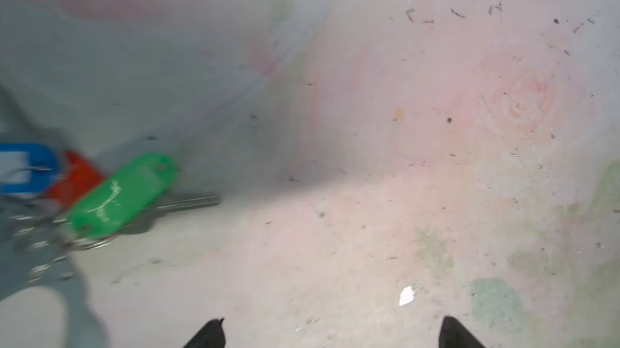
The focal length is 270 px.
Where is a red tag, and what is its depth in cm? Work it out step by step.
Pixel: (76, 177)
Edges: (57, 202), (88, 160)
Size in the image = √((88 - 57)² + (202 - 160)²) = 52 px
Physical size ≈ 2.5 cm
Distance from the camera = focal length · physical size / size in the image = 270 · 2.5 / 52 = 13.0 cm
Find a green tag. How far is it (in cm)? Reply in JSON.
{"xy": [126, 195], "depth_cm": 13.3}
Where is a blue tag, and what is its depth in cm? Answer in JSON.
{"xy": [5, 167], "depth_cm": 13.1}
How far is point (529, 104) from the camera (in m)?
0.175
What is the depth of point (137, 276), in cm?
14.6
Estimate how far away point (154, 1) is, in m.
0.138
